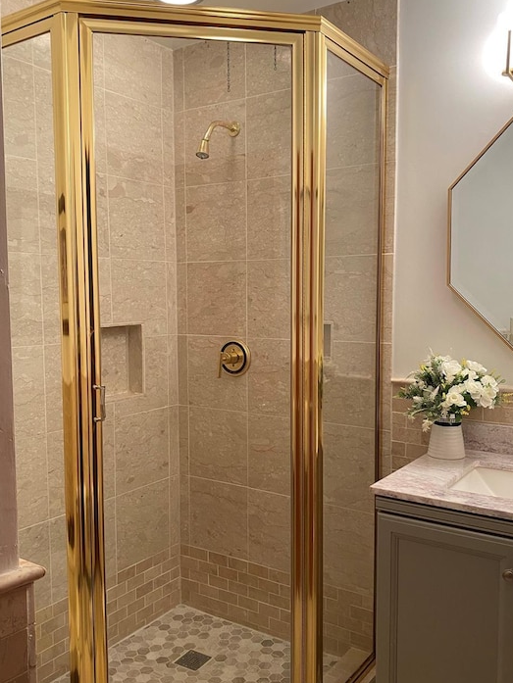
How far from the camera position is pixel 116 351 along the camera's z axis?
1.90m

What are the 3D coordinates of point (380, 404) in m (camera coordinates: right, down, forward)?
(0.44, 0.22, 2.33)

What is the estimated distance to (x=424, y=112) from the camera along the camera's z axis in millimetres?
2219

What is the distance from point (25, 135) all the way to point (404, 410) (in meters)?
1.48

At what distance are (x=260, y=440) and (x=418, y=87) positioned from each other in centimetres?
130

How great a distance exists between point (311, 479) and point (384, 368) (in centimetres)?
56

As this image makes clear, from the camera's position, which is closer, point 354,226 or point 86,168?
point 86,168

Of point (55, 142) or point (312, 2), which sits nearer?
point (55, 142)

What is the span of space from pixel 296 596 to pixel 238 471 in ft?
1.37

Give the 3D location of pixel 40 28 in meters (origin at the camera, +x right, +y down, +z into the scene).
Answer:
(-0.57, -0.82, 1.75)

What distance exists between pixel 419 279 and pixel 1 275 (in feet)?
5.65

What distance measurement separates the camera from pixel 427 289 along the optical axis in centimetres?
224

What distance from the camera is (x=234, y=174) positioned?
6.37 ft

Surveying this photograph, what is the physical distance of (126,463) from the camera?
6.29 ft

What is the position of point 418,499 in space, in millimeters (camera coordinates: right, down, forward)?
(435, 425, 1744)

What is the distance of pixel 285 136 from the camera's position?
1.91 metres

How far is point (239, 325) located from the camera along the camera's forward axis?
198 centimetres

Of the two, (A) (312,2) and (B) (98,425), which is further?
(A) (312,2)

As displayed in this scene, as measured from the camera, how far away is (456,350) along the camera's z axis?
2195mm

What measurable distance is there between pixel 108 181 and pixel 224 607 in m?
1.40

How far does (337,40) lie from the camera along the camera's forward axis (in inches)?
77.4
